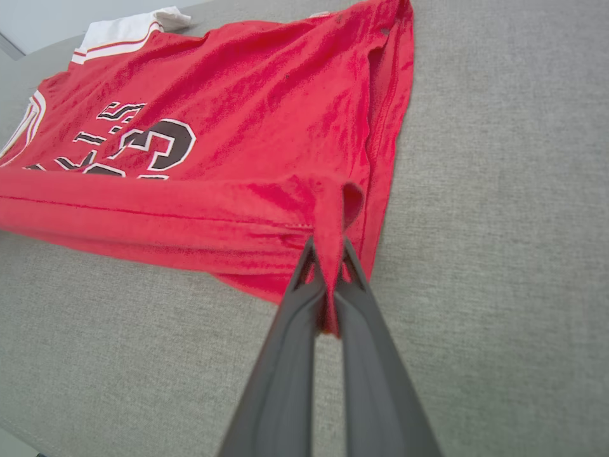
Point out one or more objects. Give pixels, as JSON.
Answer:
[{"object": "red cloth", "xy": [325, 216]}]

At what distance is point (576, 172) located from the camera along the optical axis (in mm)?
152

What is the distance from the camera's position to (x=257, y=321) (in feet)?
0.572

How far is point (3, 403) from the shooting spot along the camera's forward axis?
0.220 metres

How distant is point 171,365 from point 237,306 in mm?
52

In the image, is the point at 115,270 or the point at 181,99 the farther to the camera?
the point at 181,99

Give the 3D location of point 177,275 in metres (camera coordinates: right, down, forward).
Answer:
(-0.081, 0.030, 0.202)

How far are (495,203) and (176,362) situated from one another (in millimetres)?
200

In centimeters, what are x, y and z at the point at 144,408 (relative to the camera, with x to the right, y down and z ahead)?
(-9.2, 10.4, 18.2)

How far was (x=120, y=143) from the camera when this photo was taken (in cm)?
27.0

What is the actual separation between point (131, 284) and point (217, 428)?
0.356 feet

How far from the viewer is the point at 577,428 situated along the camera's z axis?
11.5 centimetres

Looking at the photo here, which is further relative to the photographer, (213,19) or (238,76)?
(213,19)

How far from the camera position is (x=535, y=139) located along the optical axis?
0.166 metres

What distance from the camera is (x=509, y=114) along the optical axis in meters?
0.177

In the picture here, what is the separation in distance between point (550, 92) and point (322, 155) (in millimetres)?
147

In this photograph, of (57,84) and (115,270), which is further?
(57,84)

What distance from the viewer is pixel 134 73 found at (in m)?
0.320
